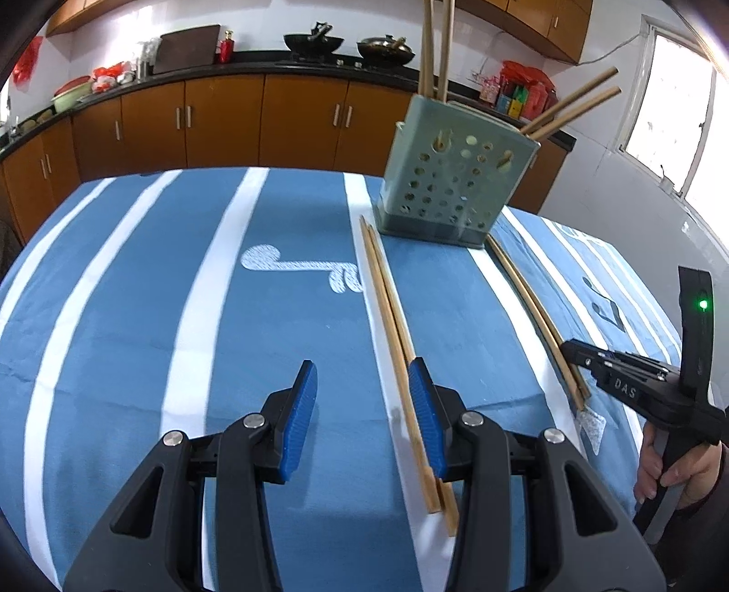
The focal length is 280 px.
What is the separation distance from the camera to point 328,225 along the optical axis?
10.68 inches

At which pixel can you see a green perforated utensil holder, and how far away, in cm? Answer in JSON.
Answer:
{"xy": [455, 182], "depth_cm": 24.1}

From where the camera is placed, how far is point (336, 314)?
0.642 feet

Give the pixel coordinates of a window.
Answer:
[670, 104]

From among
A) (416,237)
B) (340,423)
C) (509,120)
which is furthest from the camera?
(509,120)

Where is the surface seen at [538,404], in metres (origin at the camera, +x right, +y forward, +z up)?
(0.134, 0.173, -0.083)

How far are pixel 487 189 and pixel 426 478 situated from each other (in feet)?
0.833

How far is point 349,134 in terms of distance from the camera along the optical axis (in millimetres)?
1189

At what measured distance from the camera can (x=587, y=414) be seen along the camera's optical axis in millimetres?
170

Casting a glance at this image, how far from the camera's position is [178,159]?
3.413ft

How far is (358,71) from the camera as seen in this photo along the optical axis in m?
0.974

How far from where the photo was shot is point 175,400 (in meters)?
0.126

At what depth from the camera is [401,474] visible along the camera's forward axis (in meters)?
0.128

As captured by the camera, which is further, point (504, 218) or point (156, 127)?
point (156, 127)

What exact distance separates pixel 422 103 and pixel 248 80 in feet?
3.858

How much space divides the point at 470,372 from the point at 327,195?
9.67 inches

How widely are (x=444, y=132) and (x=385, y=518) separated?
0.887ft

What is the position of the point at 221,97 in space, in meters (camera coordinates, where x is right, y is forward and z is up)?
(-0.629, 0.890, 0.876)

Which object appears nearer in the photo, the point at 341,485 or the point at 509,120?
the point at 341,485
